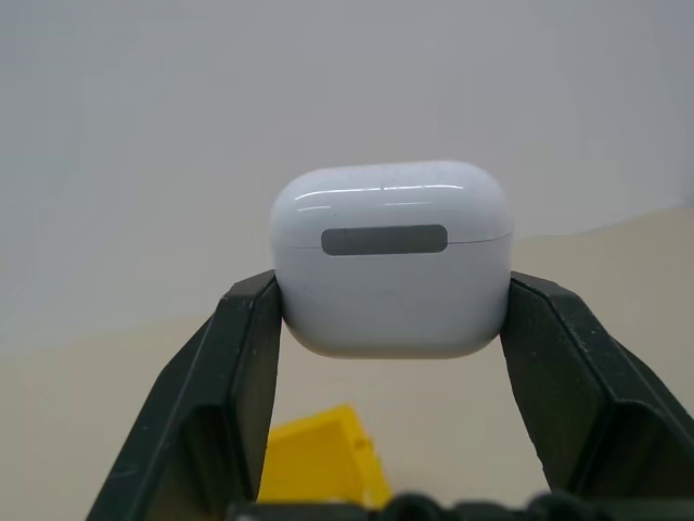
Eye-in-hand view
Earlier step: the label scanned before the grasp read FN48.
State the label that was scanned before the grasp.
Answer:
FN48
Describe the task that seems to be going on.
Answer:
A gripper is holding up a small white case, apparently to pick it up or move it.
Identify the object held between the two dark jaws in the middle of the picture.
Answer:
It is a glossy white case with rounded corners, which looks like an earbud charging case.
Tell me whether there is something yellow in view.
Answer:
Yes, a yellow object is visible.
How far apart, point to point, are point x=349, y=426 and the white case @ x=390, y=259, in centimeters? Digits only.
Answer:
18.6
